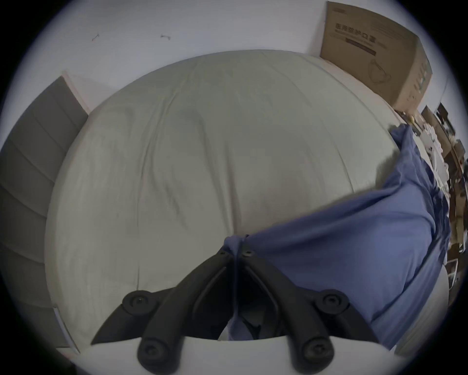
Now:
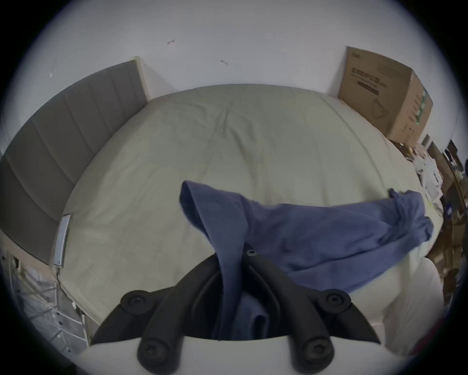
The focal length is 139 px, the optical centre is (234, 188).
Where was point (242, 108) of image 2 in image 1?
[190, 90]
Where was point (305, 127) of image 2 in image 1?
[311, 109]
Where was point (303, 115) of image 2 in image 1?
[297, 85]
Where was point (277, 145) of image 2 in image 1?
[272, 178]
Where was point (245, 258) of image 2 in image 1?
on the gripper
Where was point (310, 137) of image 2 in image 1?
[329, 134]
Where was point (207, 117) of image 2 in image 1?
[133, 126]
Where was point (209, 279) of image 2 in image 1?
on the gripper
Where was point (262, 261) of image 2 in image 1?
on the gripper
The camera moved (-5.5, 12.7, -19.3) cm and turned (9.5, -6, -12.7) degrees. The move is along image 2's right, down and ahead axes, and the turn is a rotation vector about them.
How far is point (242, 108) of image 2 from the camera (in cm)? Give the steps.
In image 1: (190, 90)
Lens distortion: too large to triangulate
Estimated depth ≈ 48.1 cm
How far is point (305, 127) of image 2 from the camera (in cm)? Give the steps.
In image 1: (311, 109)
Lens distortion: too large to triangulate
Estimated depth ≈ 37.9 cm
